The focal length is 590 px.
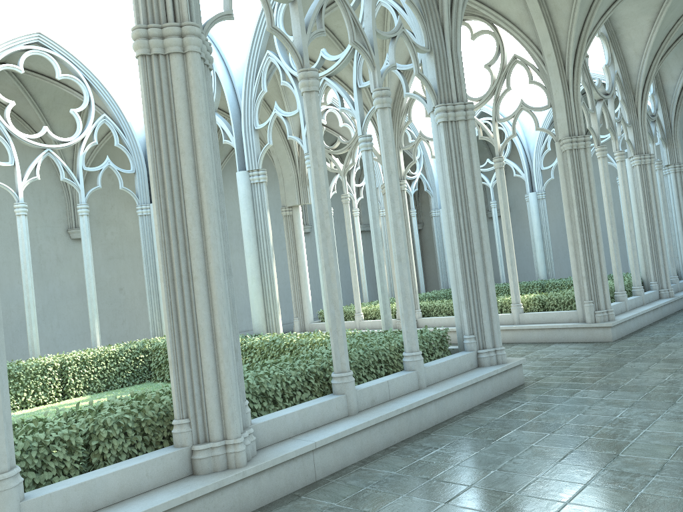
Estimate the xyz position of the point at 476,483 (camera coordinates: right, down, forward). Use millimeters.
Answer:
(1103, 1860, 4831)

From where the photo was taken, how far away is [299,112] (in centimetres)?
1062

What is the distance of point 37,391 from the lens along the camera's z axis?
11.0 metres

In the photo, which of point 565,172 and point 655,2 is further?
point 655,2

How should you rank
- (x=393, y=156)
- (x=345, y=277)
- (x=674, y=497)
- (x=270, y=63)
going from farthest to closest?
(x=345, y=277) > (x=270, y=63) > (x=393, y=156) > (x=674, y=497)

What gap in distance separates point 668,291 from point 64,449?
48.8 feet

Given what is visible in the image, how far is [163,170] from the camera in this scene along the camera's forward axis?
4.89m

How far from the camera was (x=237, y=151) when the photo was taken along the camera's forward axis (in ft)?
38.2

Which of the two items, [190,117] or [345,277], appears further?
[345,277]

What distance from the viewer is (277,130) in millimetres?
16930

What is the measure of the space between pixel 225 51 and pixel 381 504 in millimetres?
10134

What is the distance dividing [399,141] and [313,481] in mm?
10924

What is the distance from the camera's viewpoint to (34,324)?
1197 cm

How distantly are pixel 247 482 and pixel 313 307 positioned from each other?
1895cm

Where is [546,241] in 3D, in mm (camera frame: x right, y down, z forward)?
(7313, -511, 21090)

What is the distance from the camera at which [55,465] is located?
4395 millimetres

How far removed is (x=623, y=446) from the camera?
17.5 feet

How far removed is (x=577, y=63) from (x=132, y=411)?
35.1 feet

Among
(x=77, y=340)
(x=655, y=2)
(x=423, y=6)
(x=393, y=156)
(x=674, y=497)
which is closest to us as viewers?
(x=674, y=497)

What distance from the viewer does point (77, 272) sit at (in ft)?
55.5

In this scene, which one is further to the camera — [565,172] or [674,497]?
[565,172]

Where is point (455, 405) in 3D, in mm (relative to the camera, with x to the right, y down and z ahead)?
(1378, 1804, 7127)

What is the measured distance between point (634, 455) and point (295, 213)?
13.3 meters
